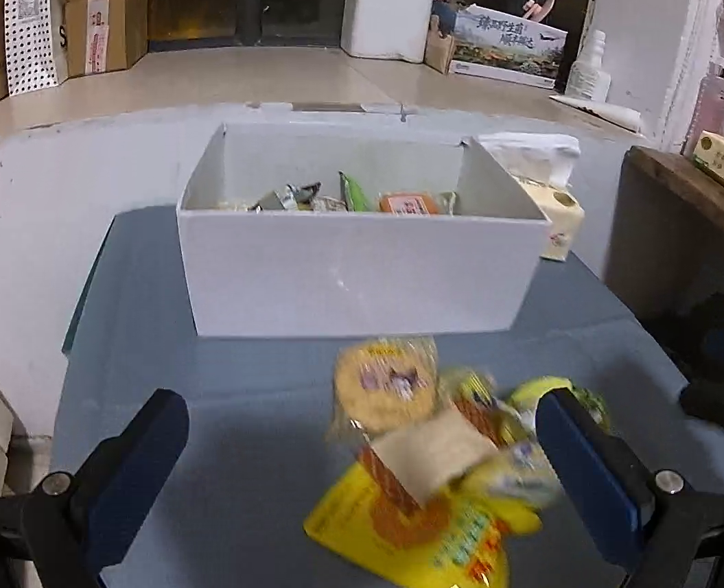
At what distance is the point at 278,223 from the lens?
27.6 cm

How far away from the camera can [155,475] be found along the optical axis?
8.5cm

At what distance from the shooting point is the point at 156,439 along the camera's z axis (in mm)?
88

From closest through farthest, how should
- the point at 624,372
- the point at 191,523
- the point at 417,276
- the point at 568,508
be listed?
the point at 191,523 → the point at 568,508 → the point at 417,276 → the point at 624,372

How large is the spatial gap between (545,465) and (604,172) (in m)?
0.643

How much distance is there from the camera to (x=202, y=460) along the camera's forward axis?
0.829 ft

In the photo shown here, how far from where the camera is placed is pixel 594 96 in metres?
0.726

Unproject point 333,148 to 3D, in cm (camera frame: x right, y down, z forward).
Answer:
(-3.2, -16.1, 44.9)

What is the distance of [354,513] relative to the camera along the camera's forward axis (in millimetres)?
233

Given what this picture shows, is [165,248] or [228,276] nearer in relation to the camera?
[228,276]

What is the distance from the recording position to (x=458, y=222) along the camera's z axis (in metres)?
0.295

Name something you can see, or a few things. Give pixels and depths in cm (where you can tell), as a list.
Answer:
- white box (360, 268): 31.1 cm
- large glossy yellow bag (422, 549): 21.0 cm
- round-printed clear packet (384, 381)
- blue tabletop (237, 584): 19.3 cm

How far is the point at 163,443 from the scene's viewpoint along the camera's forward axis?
0.299 feet

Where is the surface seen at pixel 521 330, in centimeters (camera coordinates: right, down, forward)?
(15.3, 3.6, 38.7)

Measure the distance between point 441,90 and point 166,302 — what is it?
0.530 m

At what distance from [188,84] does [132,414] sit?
464 millimetres

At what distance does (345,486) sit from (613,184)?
0.735m

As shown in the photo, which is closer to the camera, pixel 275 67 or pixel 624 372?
pixel 624 372
